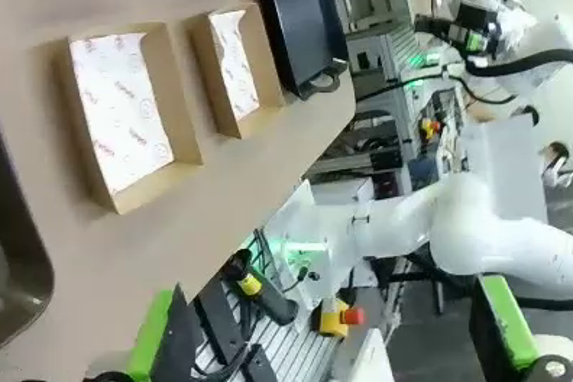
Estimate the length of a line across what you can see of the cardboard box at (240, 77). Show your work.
Real span ≈ 15.2 cm
Endpoints: (222, 11), (255, 132)
Span in the image = √((255 - 222)² + (132 - 11)²) = 125 px
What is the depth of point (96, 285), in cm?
36.5
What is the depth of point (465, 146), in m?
2.498
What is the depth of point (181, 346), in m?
0.121
